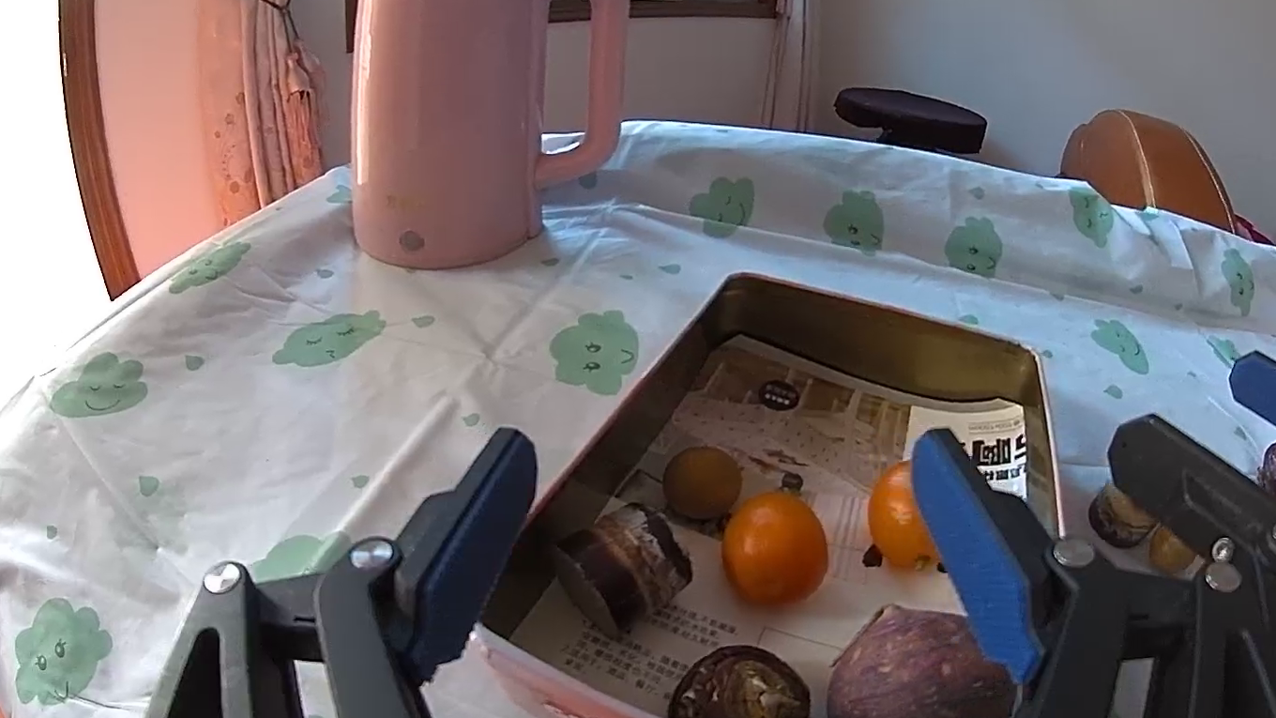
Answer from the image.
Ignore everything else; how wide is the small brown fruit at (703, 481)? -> 2.8 cm
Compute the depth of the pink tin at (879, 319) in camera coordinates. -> 25.5 cm
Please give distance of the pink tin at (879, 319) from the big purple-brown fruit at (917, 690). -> 17.6 cm
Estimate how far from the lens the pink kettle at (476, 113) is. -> 31.7 cm
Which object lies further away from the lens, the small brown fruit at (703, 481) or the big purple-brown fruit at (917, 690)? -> the small brown fruit
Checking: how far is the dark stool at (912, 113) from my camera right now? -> 193.9 cm
